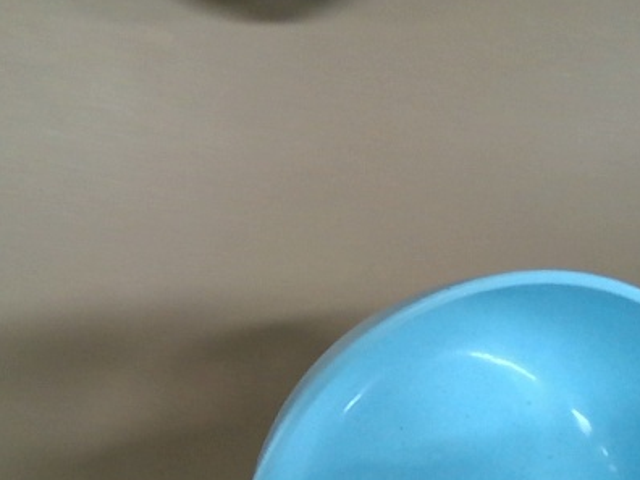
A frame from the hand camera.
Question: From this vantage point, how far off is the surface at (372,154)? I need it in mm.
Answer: 311

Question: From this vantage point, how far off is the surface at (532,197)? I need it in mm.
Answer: 345

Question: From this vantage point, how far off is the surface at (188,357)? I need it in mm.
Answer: 282

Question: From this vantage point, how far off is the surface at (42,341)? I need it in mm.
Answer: 260

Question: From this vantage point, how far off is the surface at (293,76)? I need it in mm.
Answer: 296

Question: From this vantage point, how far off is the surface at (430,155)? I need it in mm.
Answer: 322

